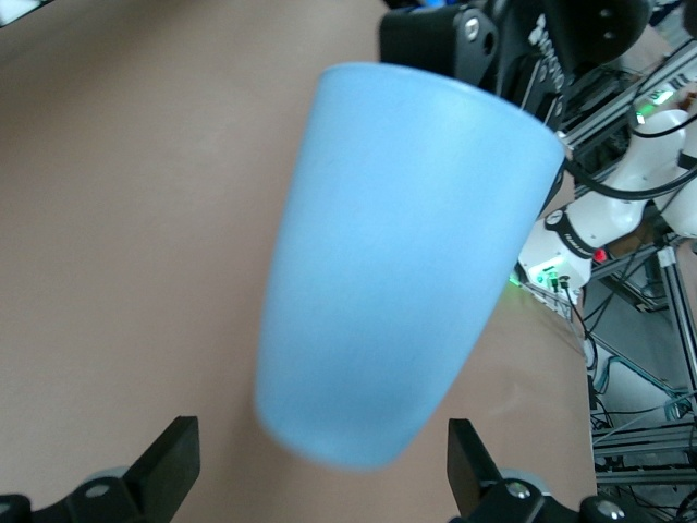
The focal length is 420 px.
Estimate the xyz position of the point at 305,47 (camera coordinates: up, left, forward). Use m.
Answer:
(0.480, 0.102, 0.920)

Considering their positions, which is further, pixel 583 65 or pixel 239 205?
pixel 239 205

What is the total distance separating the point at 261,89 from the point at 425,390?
75.6cm

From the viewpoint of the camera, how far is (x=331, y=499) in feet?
1.750

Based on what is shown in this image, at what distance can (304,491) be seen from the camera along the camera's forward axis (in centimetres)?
52.1

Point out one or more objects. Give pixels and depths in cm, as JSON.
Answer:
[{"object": "cup", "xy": [403, 263], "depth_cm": 14.9}]

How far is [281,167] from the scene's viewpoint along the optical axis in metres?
0.733

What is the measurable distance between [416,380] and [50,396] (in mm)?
439

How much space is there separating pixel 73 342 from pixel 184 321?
12.0 cm

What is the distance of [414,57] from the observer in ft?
0.614

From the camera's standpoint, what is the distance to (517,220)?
0.504 feet

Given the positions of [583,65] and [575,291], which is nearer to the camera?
[583,65]

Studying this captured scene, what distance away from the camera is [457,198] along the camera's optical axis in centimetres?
14.3

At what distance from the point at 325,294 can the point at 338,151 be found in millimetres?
52

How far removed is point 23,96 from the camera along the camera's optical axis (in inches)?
21.73

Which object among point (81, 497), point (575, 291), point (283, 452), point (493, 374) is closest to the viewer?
point (81, 497)

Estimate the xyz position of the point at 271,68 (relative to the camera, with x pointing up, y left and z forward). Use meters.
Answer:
(0.393, 0.159, 0.833)

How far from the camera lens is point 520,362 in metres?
0.849
